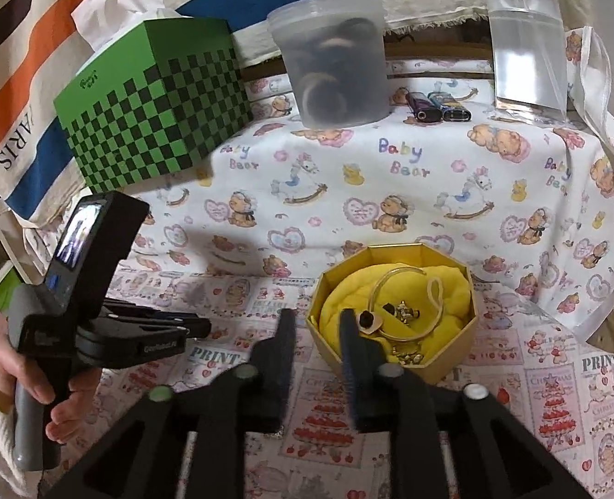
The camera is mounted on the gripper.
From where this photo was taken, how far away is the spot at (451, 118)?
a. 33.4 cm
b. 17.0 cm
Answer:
b
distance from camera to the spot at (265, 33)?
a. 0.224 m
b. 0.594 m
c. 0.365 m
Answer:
a
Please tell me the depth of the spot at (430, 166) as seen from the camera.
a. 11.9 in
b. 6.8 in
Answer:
b
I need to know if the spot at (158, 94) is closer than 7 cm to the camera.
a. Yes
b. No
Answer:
b
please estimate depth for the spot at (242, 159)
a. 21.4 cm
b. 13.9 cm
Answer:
a
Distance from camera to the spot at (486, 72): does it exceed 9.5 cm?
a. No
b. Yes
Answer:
b
